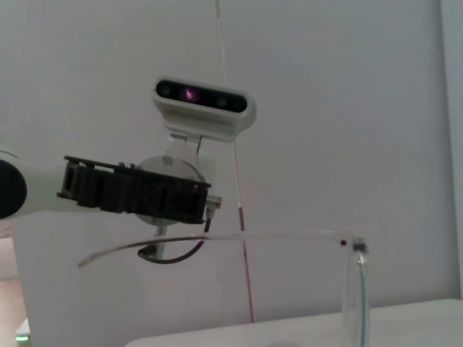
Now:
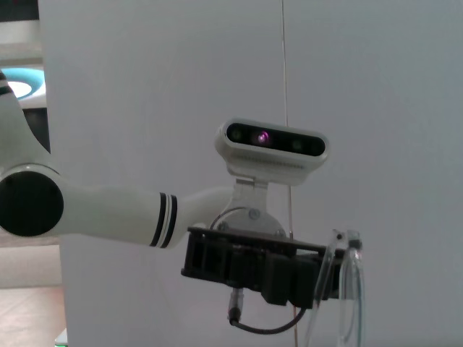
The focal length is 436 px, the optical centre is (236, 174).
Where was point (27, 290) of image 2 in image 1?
out of view
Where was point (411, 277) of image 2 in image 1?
[351, 237]
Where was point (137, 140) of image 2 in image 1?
[83, 127]
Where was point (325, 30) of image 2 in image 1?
[260, 10]
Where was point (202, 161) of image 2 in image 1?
[151, 144]
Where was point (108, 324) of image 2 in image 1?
[70, 309]
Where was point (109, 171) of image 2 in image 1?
[57, 160]
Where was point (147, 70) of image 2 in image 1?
[87, 56]
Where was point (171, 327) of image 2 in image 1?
[133, 305]
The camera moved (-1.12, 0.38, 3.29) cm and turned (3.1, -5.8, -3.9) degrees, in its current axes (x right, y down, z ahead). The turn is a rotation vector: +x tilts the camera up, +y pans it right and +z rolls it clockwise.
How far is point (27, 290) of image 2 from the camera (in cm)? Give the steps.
Same point in image 1: out of view, so can't triangulate
Estimated depth ≈ 409.2 cm
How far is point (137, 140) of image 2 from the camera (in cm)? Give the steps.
Same point in image 1: (83, 127)
Lens distortion: small
Corrected for the turn = (83, 127) rotated by (-3.1, 5.8, 3.9) degrees = (134, 143)
Parallax in x = 134 − 137 = -3 px, too small to triangulate
Estimated depth ≈ 74.1 cm
